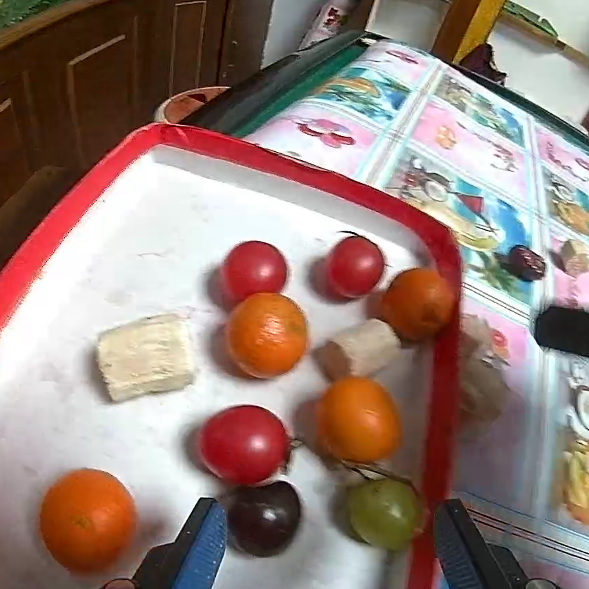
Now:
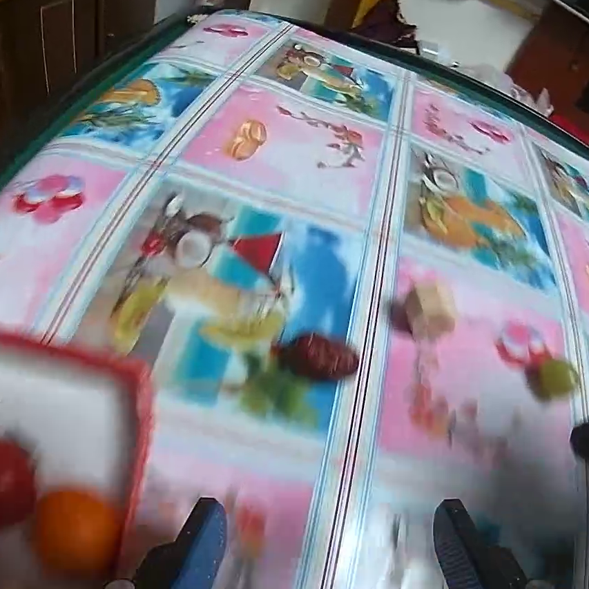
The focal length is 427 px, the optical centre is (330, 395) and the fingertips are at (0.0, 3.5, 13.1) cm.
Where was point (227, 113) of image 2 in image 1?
[428, 117]
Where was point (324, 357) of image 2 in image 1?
[532, 262]
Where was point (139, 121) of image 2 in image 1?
[372, 105]
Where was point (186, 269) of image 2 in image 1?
[435, 200]
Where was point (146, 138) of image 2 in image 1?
[382, 117]
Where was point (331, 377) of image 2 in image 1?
[530, 277]
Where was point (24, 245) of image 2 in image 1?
[318, 154]
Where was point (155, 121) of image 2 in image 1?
[383, 108]
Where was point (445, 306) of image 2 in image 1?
[587, 253]
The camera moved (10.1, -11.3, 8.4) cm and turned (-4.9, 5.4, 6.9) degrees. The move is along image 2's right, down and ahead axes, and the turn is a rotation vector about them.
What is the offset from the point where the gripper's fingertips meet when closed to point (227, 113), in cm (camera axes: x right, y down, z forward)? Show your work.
In image 1: (428, 117)
Lens distortion: too large to triangulate
Depth by eye ≈ 24.6 cm
Right of the camera ≈ -7.3 cm
Down from the camera ≈ -19.8 cm
From the fingertips = (right, down, depth) - fingertips = (-7.3, -19.8, 24.6) - (0.0, 3.5, 13.1) = (-7.3, -23.3, 11.5) cm
Would the fingertips close on that exact spot? no
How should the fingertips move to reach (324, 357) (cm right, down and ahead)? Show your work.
In image 1: (532, 262)
Lens distortion: too large to triangulate
Depth by eye ≈ 17.6 cm
Right of the camera = (x - centre x) × depth / focal length = (324 - 330) × 17.6 / 427 = -0.2 cm
Down from the camera = (y - centre y) × depth / focal length = (357 - 395) × 17.6 / 427 = -1.6 cm
From the fingertips = (right, down, depth) - fingertips = (-0.2, -1.6, 17.6) - (0.0, 3.5, 13.1) = (-0.2, -5.1, 4.5) cm
Would the fingertips close on that exact spot? no
